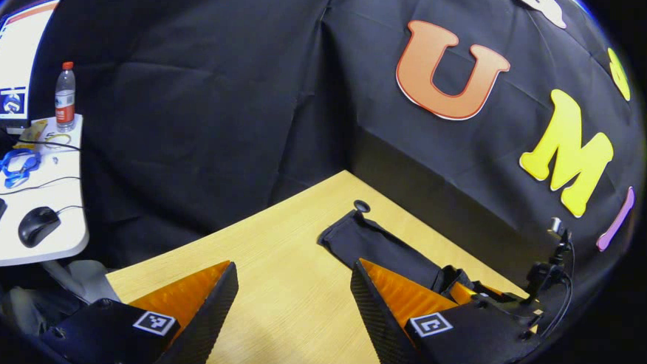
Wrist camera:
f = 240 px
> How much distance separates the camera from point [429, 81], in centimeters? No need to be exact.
56
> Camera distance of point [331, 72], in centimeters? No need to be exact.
70
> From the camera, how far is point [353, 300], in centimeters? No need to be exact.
38
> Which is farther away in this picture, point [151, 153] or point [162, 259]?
point [151, 153]
